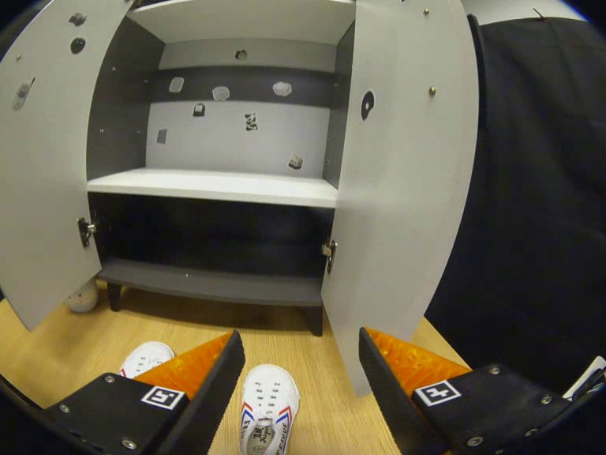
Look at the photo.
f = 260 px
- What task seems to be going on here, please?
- Putting shoes into a cabinet
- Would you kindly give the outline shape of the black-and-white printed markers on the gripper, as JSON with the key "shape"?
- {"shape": "square"}
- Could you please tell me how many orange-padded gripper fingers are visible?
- There are two orange-padded gripper fingers visible.
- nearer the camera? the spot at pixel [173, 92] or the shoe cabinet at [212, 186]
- the shoe cabinet at [212, 186]
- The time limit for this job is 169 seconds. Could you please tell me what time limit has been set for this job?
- The time limit is 169 seconds.
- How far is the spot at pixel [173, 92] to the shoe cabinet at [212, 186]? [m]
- 0.420 metres
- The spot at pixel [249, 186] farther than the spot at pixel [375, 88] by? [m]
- 0.192 metres
